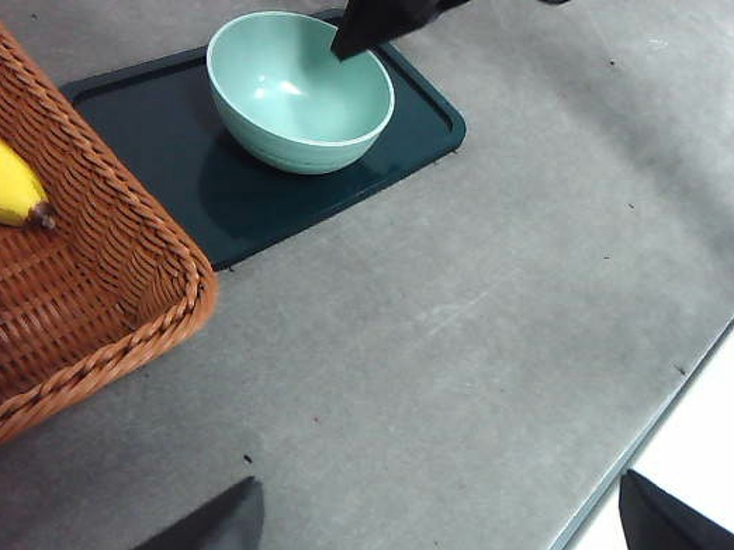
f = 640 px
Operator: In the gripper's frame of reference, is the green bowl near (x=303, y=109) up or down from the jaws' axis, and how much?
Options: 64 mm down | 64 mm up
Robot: 64 mm up
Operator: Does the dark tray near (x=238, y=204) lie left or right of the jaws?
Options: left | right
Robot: left
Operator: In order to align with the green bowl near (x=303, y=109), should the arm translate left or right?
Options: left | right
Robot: left
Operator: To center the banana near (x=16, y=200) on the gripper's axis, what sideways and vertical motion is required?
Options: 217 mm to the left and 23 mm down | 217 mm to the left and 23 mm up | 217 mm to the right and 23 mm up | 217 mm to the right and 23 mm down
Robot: 217 mm to the left and 23 mm up
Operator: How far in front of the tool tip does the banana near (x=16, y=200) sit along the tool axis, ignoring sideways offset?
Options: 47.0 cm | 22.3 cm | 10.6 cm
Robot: 22.3 cm
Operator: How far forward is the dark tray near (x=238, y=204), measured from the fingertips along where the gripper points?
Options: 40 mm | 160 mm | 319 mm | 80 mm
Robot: 319 mm
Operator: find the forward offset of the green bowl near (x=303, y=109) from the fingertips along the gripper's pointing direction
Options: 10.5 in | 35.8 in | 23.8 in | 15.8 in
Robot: 15.8 in
